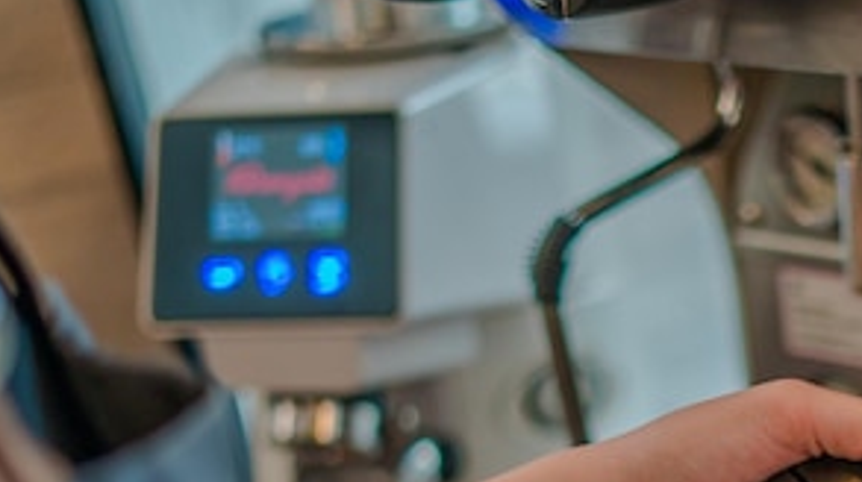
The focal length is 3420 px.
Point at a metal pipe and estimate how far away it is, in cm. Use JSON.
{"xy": [601, 207], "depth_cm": 130.4}
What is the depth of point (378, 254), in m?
1.450
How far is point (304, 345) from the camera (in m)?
1.471
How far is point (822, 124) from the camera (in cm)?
135.1
